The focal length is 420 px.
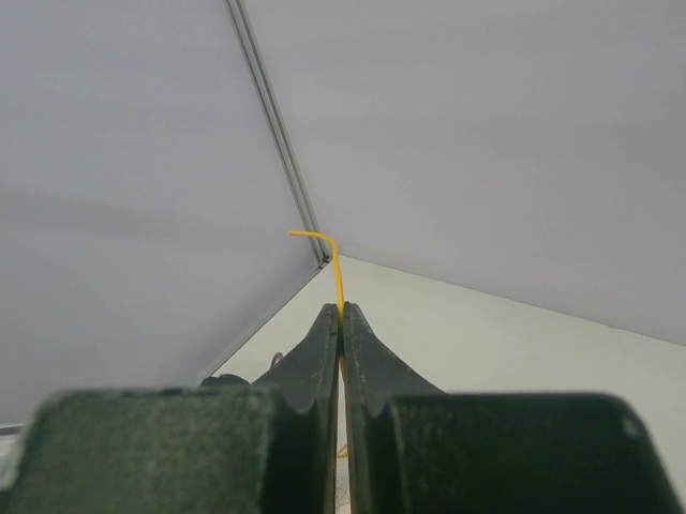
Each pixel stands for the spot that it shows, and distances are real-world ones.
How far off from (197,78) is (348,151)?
1.148ft

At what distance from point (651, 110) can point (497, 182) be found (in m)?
0.25

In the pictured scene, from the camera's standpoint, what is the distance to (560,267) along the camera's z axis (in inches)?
31.29

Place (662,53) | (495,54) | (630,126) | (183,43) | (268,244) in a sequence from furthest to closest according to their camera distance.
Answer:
(268,244) → (183,43) → (495,54) → (630,126) → (662,53)

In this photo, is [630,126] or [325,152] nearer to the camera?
[630,126]

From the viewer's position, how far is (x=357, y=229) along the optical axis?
3.628ft

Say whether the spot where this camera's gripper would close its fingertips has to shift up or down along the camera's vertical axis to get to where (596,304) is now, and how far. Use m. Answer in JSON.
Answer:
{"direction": "down", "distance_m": 0.063}

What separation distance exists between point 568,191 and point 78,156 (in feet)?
2.76

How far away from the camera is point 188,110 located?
0.86 meters

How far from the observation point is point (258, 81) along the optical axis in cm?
96.0

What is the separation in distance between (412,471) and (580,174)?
755 mm

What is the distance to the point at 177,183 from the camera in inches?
34.44

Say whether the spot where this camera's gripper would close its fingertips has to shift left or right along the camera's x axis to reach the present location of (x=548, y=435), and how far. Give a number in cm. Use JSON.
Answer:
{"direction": "right", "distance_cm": 1.6}

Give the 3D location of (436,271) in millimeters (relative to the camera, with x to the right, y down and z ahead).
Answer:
(224, 21, 1015)

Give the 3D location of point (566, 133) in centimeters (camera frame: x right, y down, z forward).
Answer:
(34.3, -20.0, 64.1)

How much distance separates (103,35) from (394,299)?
0.78m

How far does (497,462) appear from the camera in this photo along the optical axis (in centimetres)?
3.0

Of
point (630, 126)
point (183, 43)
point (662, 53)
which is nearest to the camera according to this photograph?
point (662, 53)

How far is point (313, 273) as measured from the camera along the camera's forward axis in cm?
125.1

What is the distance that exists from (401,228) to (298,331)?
1.135ft

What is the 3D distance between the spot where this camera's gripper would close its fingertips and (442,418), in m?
0.12

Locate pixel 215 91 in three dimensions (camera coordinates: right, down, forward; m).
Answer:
(-0.276, -0.368, 0.893)

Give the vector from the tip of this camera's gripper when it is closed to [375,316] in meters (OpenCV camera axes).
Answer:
(0.074, 0.107, 0.820)

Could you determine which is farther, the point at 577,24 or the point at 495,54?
the point at 495,54

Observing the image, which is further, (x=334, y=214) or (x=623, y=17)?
(x=334, y=214)

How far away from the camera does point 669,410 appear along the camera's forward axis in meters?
0.66

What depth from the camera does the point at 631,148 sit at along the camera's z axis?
59.9 centimetres
